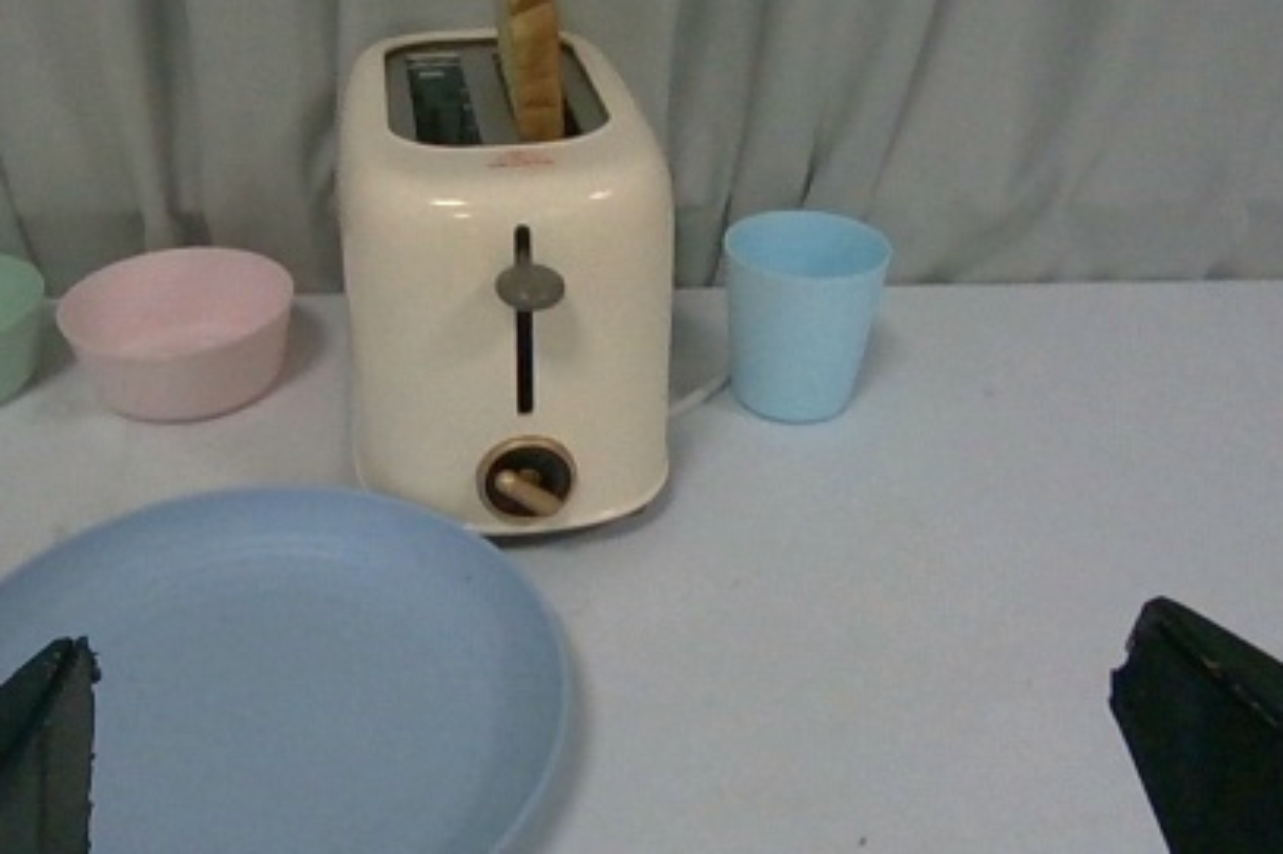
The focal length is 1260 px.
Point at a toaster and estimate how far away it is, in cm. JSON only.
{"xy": [505, 263], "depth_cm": 45.4}
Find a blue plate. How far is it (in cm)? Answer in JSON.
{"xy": [332, 679], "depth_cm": 45.7}
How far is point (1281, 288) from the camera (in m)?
0.710
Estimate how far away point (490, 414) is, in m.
0.483
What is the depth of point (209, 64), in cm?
63.1
